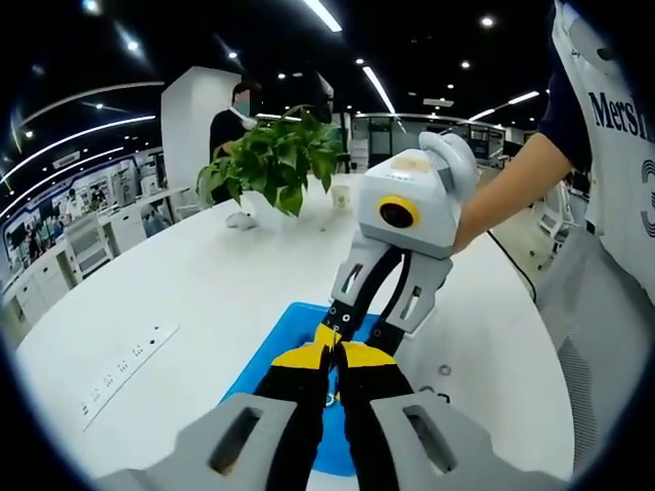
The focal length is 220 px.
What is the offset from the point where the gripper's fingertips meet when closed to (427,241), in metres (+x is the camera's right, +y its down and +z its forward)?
(0.062, -0.062, 0.020)

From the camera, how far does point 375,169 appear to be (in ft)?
0.420

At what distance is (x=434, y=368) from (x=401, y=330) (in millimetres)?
124

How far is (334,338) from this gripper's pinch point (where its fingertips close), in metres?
0.033

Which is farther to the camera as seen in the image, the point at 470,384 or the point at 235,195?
the point at 235,195

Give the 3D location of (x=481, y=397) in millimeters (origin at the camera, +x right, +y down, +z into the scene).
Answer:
(162, 162, 145)

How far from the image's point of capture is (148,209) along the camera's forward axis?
8.355ft

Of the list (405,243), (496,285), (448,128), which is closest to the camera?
(405,243)

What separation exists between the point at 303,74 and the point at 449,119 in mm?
3905

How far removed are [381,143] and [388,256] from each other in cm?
585.0

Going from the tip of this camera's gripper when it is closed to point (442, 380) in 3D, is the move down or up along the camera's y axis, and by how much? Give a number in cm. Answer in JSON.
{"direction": "down", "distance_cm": 8.8}

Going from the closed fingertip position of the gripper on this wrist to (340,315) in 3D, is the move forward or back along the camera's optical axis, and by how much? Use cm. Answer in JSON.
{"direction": "forward", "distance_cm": 4.0}

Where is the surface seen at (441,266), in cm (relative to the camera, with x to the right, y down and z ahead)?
(8.3, 1.5, 14.7)

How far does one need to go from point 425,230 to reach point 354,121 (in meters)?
5.920

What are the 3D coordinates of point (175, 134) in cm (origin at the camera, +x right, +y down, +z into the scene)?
(-236.4, -171.7, 231.5)

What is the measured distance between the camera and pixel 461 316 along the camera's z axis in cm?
26.3

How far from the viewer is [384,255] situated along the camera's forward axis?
16.9 cm

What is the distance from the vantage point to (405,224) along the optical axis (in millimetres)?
131

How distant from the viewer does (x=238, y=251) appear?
0.507m

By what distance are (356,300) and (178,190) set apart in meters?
3.049

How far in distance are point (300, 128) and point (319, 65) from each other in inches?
148.52

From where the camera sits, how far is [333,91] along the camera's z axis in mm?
1589

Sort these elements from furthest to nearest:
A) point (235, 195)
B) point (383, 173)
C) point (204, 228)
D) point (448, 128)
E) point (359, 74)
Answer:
point (448, 128)
point (359, 74)
point (204, 228)
point (235, 195)
point (383, 173)

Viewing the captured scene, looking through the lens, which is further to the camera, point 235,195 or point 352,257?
point 235,195

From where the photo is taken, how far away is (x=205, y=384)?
0.604 ft

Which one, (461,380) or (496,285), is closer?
(461,380)

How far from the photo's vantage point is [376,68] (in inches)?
116.88
